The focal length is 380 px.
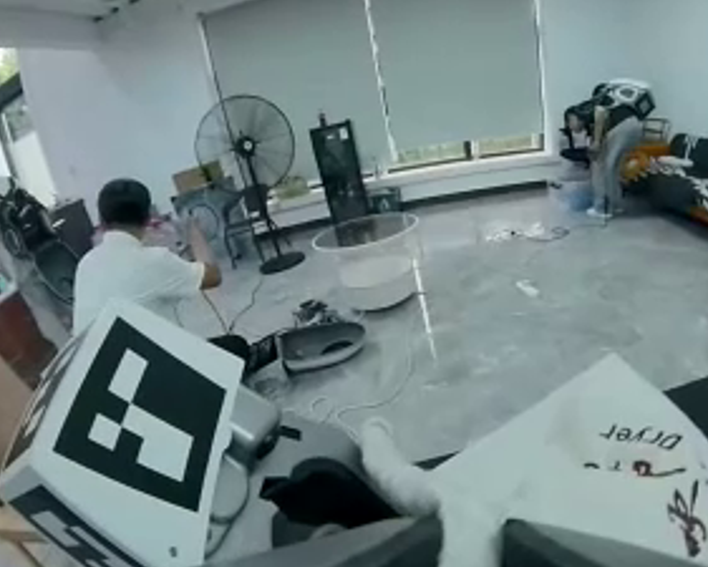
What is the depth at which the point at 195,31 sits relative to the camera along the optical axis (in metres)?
3.794

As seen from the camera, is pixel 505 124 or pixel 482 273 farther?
pixel 505 124

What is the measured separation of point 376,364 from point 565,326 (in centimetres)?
90.8

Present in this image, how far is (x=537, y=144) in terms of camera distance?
390.5cm

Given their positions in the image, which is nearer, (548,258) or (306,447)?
(306,447)

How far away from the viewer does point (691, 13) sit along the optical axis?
213.3cm

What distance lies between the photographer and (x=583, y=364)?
1302 millimetres

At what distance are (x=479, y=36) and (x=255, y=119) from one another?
238.0cm

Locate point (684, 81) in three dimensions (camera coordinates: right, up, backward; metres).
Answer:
(2.798, 2.009, -2.464)

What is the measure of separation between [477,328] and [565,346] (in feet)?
1.460

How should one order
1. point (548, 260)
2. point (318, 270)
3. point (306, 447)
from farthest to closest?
point (318, 270)
point (548, 260)
point (306, 447)

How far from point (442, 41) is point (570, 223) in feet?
7.751

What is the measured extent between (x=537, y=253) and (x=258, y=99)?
246.3 centimetres

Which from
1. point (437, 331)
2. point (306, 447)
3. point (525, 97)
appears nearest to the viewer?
point (306, 447)

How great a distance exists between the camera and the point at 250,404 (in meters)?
0.165

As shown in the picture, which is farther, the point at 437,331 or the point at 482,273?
the point at 482,273

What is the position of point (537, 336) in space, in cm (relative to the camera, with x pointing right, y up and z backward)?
(81.4, -22.8, -155.4)

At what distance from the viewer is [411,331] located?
191.1 centimetres

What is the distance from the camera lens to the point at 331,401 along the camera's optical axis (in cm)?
159.7

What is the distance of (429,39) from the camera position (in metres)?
3.617

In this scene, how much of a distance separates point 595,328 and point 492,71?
10.865 ft

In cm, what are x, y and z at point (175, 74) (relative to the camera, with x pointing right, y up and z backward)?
(-198.7, 221.7, -397.3)

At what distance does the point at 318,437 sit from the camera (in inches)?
8.02
